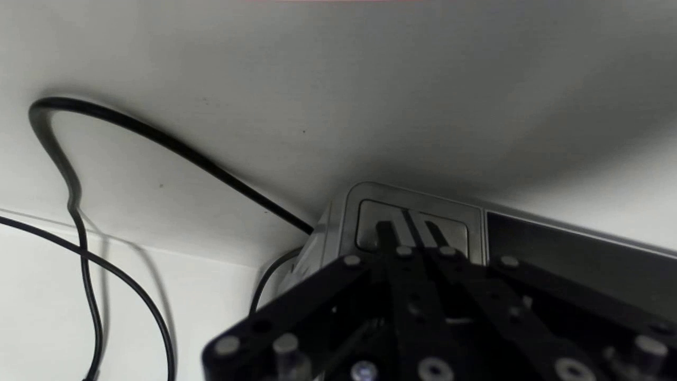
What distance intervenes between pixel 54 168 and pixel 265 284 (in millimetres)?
233

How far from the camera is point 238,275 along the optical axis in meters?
0.444

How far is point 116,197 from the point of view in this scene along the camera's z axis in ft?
0.999

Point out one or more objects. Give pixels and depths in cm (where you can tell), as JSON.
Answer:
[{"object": "rectangular door button", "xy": [454, 233], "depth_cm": 18.8}, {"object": "black power cable", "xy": [158, 137]}]

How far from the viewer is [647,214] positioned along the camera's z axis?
0.670ft

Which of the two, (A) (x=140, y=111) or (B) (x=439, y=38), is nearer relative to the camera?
(B) (x=439, y=38)

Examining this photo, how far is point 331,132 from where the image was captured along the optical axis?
0.179 meters

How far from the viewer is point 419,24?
12.0 centimetres

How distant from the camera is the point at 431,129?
6.56 inches

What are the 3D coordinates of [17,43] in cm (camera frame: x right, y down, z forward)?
(-13.5, -6.3, 15.5)

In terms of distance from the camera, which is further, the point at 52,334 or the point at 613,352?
the point at 52,334

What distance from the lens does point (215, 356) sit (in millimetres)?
83

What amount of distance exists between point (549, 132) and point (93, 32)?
0.193 metres

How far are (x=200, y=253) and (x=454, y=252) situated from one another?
36.0 cm

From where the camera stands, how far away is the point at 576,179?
18.5 centimetres

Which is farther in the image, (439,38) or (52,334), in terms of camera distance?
(52,334)

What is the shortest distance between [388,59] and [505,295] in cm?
8.9

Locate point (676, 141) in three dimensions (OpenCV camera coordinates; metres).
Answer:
(0.142, -0.020, 0.151)
